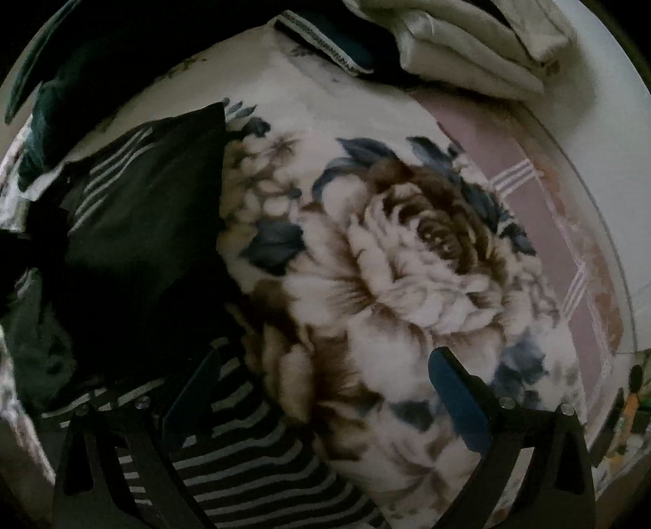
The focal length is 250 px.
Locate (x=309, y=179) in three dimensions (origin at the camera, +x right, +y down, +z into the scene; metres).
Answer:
(-0.011, -0.076, 0.188)

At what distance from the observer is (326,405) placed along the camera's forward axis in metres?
0.155

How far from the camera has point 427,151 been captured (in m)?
0.195

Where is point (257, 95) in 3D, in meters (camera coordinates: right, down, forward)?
(-0.069, -0.190, 0.207)

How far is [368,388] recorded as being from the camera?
0.516ft

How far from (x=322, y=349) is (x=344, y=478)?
4.15 inches

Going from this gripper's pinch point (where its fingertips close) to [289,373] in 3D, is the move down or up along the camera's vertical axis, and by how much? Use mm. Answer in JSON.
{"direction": "down", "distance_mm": 30}

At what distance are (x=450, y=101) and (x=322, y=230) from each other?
0.230m

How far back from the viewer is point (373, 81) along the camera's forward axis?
0.214 meters

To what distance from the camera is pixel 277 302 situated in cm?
17.1

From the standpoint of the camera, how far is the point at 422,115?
0.672 feet

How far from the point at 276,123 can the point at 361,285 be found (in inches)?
6.54

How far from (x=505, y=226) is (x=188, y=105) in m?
0.356

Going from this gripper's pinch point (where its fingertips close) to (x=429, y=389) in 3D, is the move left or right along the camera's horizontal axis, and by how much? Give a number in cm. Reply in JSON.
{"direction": "right", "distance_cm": 7.6}

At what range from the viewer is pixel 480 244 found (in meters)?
0.178

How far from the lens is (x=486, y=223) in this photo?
18.2 cm

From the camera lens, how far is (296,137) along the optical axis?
19.6 centimetres

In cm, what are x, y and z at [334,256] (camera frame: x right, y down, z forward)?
(0.8, -1.3, 17.7)

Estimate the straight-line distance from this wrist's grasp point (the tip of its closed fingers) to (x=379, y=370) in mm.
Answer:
56

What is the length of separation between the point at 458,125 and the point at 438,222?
0.439 feet

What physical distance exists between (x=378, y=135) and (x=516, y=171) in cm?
16.2

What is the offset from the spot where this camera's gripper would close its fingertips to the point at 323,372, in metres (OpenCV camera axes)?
(-0.001, 0.029, 0.031)
